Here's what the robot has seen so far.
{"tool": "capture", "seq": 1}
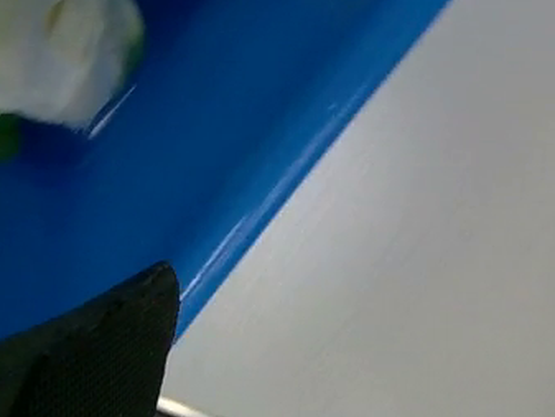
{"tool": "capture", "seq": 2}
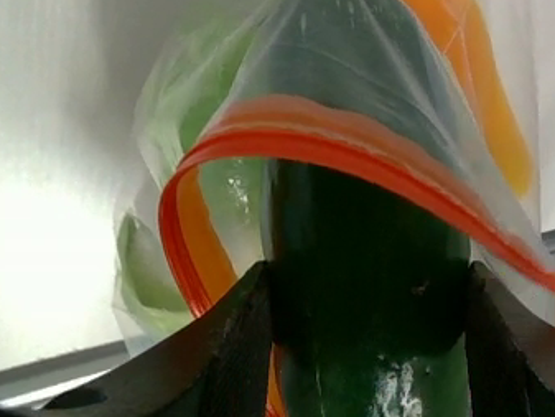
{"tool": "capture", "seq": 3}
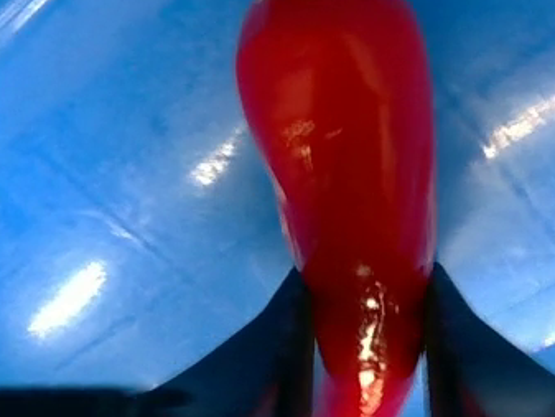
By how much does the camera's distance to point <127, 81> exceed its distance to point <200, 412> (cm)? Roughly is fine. Depth-wise, point <127, 81> exceeds point <200, 412> by 6 centimetres.
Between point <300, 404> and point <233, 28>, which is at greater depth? In terms of distance to the camera, between point <300, 404> and point <233, 28> the larger belongs to point <233, 28>.
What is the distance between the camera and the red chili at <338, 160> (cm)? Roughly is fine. The z-distance from the camera to the red chili at <338, 160> is 11 centimetres.
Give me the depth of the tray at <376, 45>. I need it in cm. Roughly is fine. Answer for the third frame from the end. The distance from the camera to the tray at <376, 45> is 17 centimetres.
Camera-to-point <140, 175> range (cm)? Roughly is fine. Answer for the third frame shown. From the lens, point <140, 175> is about 14 centimetres away.
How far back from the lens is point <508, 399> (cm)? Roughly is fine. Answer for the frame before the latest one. The z-distance from the camera to point <508, 399> is 9 centimetres.
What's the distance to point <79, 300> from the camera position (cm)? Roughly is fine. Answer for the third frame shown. Point <79, 300> is at a depth of 17 centimetres.
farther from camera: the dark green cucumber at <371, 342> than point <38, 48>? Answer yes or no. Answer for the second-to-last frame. No
